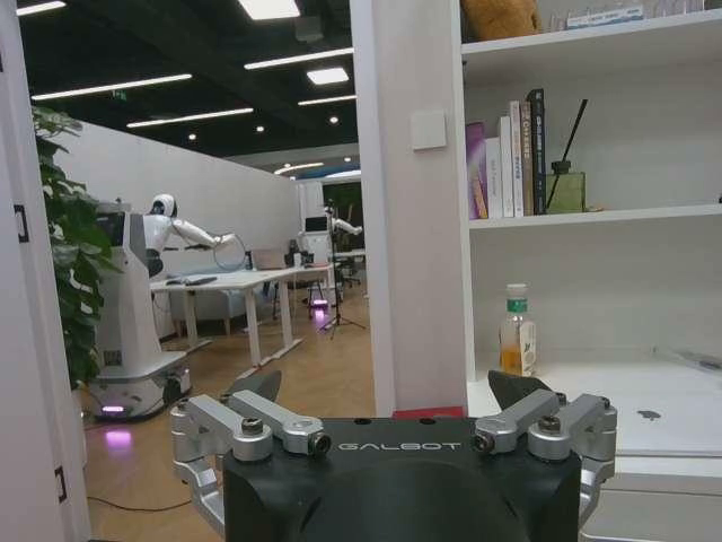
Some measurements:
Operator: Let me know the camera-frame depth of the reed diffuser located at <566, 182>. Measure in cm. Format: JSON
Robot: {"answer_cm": 96.3}
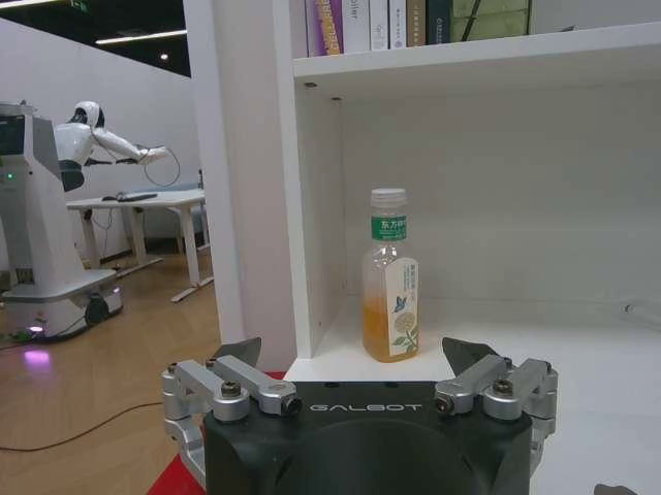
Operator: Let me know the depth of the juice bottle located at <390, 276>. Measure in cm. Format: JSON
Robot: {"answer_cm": 45.7}
